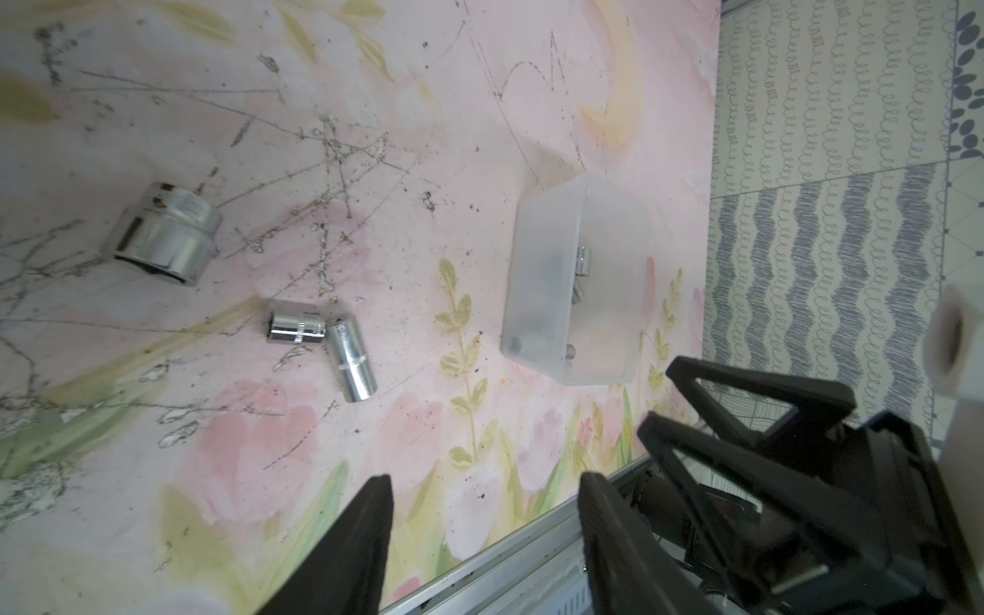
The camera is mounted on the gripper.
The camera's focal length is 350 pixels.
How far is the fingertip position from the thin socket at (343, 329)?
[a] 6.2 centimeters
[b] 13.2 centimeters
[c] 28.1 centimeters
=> b
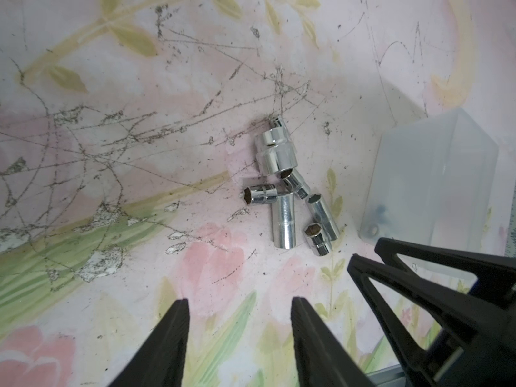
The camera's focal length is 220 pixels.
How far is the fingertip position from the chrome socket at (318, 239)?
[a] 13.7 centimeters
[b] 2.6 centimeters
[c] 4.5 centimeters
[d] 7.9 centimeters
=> a
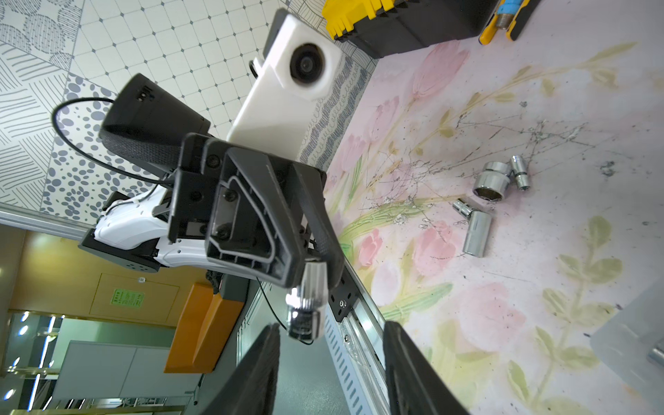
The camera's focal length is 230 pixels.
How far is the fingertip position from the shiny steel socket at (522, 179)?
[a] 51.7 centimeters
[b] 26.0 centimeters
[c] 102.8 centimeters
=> b
